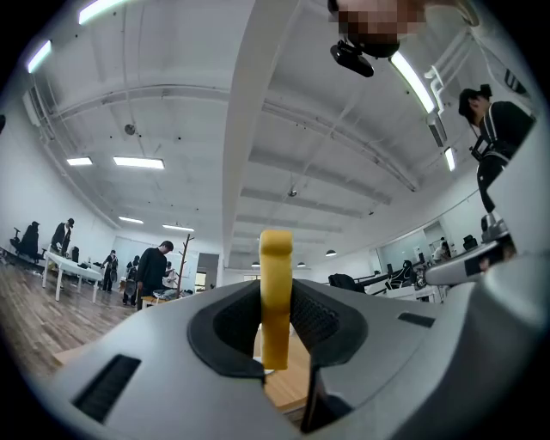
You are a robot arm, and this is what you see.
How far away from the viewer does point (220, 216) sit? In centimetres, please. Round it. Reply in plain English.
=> Relative to the camera, point (220, 216) sits at a depth of 533 cm.
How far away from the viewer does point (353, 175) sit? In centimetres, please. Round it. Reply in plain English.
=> Relative to the camera, point (353, 175) sits at a depth of 341 cm.
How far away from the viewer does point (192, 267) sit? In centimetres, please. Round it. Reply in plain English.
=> Relative to the camera, point (192, 267) sits at a depth of 504 cm.
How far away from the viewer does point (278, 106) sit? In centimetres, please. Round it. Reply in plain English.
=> Relative to the camera, point (278, 106) sits at a depth of 171 cm.
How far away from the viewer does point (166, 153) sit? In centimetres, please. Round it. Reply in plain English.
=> Relative to the camera, point (166, 153) sits at a depth of 247 cm.
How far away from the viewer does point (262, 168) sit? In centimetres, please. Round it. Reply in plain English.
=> Relative to the camera, point (262, 168) sits at a depth of 330 cm.
